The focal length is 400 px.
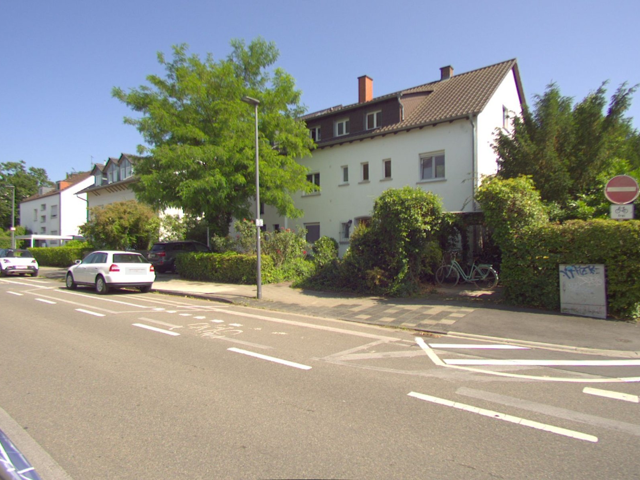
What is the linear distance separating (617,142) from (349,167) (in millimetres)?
10711

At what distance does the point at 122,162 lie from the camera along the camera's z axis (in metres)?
34.9

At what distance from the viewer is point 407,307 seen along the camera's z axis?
9966mm

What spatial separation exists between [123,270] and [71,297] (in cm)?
192

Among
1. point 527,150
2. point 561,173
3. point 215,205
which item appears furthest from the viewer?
point 215,205

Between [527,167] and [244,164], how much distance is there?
10152 millimetres

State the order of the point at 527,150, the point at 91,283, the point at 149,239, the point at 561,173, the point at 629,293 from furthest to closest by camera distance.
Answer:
the point at 149,239 > the point at 91,283 > the point at 527,150 > the point at 561,173 > the point at 629,293

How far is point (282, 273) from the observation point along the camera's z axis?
53.1 ft

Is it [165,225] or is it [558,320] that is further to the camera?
[165,225]

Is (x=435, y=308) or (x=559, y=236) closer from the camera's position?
(x=559, y=236)

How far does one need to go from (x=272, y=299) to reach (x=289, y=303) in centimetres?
80

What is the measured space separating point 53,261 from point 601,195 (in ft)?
109

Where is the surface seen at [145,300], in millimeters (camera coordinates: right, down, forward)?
(-5483, 1836, 12415)

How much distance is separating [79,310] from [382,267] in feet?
27.4

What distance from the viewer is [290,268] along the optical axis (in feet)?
54.5

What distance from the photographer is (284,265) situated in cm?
1686

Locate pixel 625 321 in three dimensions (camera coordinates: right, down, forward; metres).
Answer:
(6.12, 1.58, 8.18)

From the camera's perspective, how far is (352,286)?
40.5 feet

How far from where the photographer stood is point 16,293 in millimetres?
13819

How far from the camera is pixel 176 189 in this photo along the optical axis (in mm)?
16551

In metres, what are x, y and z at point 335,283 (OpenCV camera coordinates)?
(0.49, 1.36, 12.79)

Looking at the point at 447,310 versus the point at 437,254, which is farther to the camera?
the point at 437,254

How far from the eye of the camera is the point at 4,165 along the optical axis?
63.6 metres
